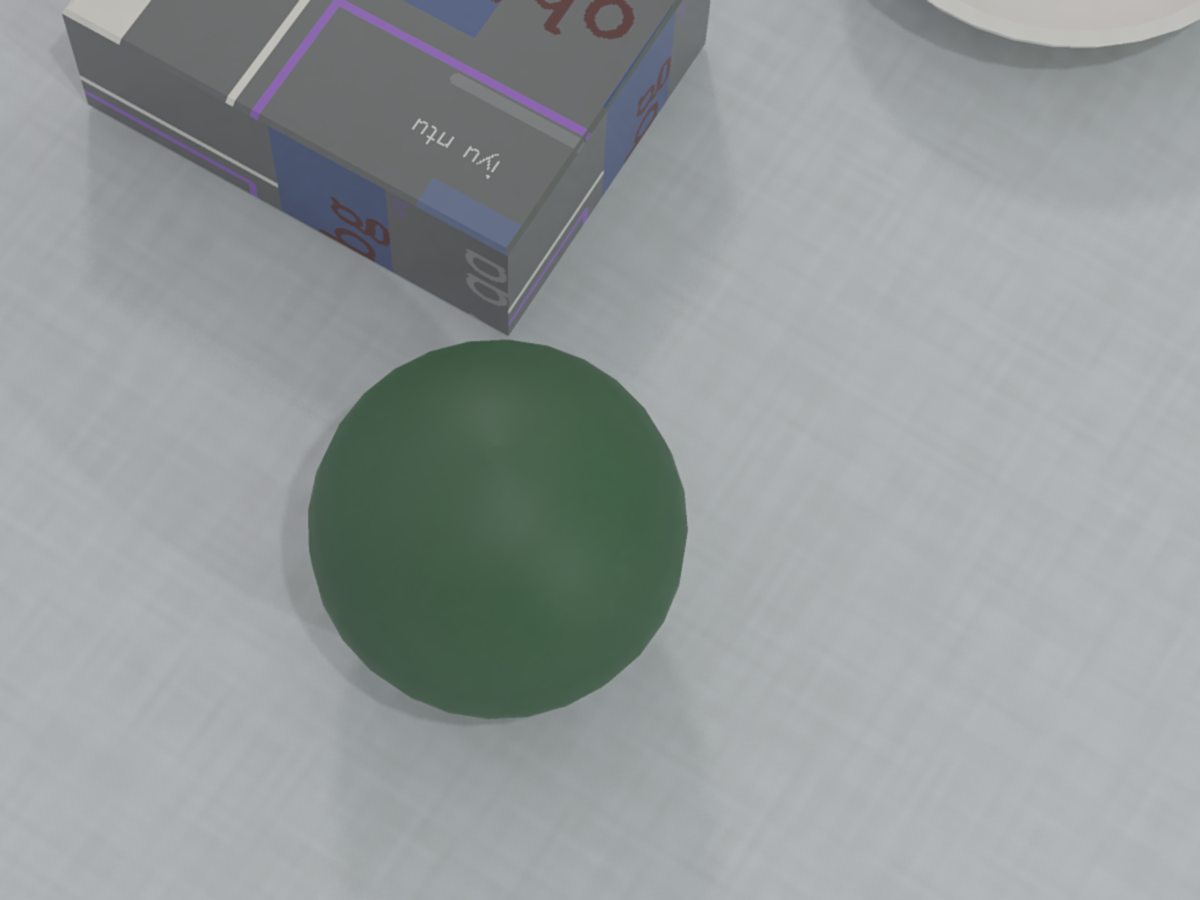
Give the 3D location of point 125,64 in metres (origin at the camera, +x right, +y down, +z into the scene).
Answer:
(-0.077, -0.063, 0.439)

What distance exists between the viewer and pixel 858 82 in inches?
18.48

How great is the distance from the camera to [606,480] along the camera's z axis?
38.3 cm

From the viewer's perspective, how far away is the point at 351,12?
436 mm

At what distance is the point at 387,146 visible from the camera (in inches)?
16.81

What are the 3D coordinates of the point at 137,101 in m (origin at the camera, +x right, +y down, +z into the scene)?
(-0.077, -0.058, 0.449)

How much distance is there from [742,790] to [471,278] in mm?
93

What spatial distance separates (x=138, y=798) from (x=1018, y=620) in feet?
0.464

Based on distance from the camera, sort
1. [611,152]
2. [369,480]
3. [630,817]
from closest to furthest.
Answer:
[369,480]
[630,817]
[611,152]

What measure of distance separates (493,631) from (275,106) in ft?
0.331

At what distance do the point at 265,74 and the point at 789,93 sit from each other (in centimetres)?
9.4

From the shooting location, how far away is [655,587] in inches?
15.38

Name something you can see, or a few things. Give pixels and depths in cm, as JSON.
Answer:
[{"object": "ball", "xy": [497, 528], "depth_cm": 37.6}]

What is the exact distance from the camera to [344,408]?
44.3cm

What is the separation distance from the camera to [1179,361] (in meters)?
0.450

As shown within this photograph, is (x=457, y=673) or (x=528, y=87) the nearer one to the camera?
(x=457, y=673)

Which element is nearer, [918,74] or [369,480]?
[369,480]

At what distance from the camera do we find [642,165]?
46.2 cm
